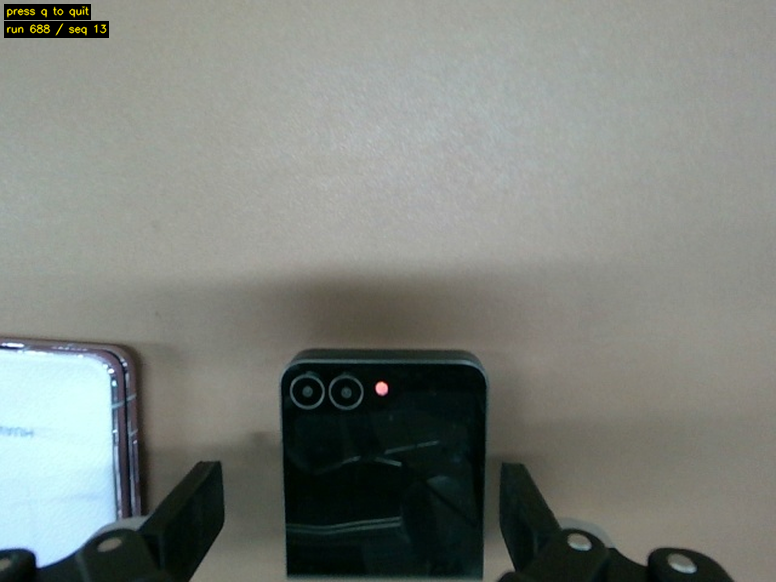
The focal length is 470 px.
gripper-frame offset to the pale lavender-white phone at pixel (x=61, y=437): Left: 10.5 centimeters, then up: 1.3 centimeters, then back: 0.1 centimeters.
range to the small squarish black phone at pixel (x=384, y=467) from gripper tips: 1.1 centimeters.
